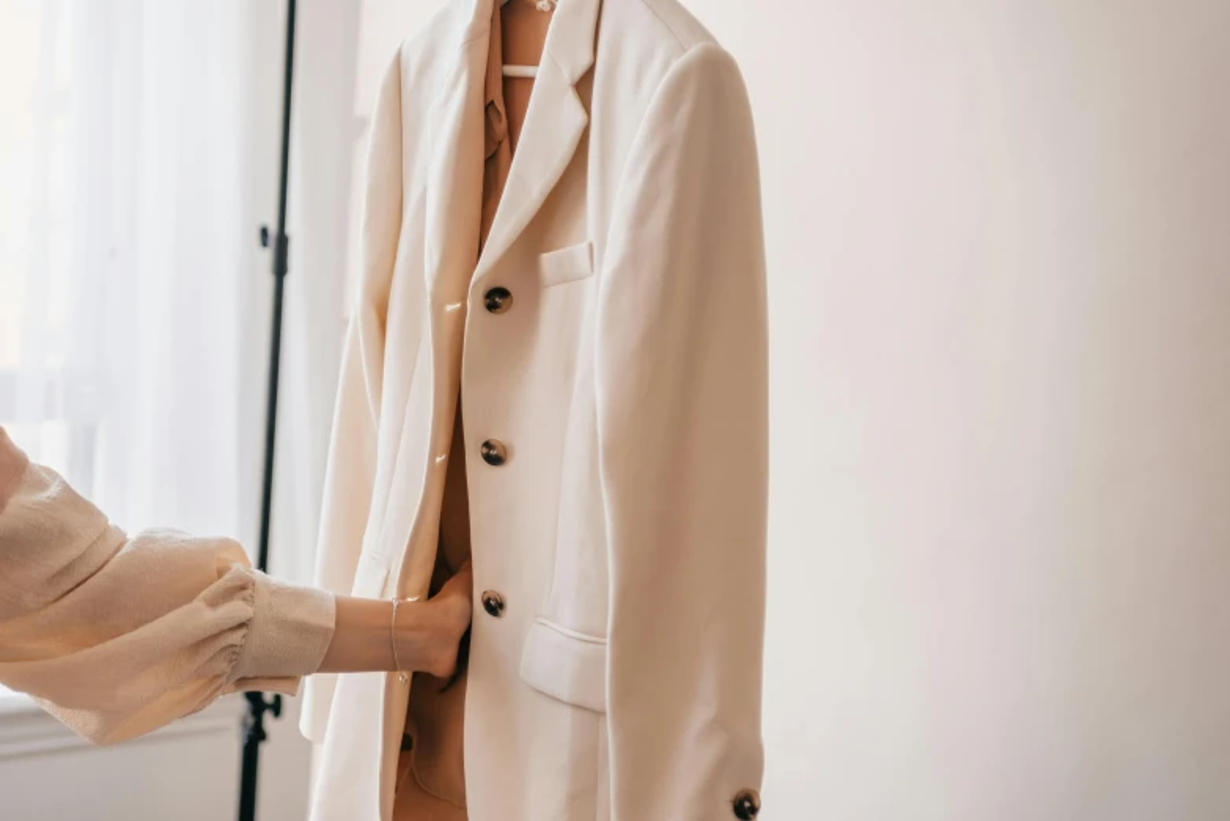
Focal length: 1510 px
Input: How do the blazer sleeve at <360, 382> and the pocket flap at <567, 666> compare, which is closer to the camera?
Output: the pocket flap
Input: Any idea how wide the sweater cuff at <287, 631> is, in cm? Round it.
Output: 8 cm
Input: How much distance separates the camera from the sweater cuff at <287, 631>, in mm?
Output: 1163 mm
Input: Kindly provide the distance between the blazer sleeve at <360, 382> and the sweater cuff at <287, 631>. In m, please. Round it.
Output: 0.37 m
